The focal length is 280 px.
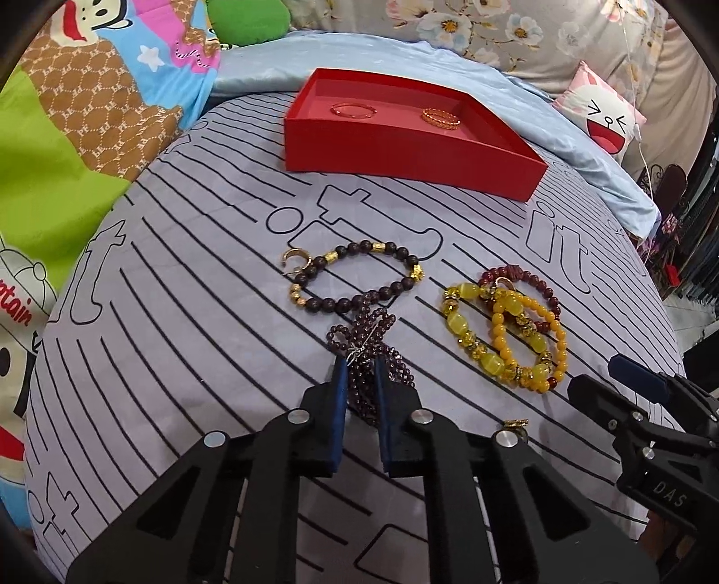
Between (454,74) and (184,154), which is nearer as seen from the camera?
(184,154)

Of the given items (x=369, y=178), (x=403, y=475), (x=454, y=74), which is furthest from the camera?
(x=454, y=74)

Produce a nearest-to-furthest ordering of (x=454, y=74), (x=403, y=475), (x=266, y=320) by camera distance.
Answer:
(x=403, y=475)
(x=266, y=320)
(x=454, y=74)

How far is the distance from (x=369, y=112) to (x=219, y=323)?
1.061ft

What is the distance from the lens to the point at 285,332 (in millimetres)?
135

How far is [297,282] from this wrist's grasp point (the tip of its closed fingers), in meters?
0.056

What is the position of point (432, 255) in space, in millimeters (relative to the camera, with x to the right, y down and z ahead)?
(48, -24, 177)

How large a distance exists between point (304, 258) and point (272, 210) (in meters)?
0.050

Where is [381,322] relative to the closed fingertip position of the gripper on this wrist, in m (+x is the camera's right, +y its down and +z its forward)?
(0.012, -0.019, 0.012)

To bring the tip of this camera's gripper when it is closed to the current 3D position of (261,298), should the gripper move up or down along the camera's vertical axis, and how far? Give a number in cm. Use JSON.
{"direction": "up", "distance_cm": 3.1}

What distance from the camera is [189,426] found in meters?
0.100

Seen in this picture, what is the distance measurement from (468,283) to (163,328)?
17.9cm

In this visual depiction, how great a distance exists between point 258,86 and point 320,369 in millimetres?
423

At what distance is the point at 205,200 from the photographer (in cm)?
18.2

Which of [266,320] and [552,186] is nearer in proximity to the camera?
[266,320]

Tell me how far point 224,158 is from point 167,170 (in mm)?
61

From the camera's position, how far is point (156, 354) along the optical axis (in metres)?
0.115

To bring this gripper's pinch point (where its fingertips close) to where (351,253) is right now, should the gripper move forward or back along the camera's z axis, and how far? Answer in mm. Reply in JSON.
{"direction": "forward", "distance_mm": 37}

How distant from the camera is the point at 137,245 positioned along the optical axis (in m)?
0.149

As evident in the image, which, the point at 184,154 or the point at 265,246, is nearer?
the point at 265,246

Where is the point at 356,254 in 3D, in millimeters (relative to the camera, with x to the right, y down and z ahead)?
(-2, -23, 168)

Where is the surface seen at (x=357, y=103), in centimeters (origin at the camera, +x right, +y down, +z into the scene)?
(-0.3, -26.2, 32.1)

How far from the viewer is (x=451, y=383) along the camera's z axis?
0.131 metres

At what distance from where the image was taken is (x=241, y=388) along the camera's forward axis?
0.381 ft

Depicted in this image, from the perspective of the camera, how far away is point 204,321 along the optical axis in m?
0.131

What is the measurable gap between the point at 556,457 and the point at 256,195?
0.885ft

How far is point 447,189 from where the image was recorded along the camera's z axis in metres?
0.223
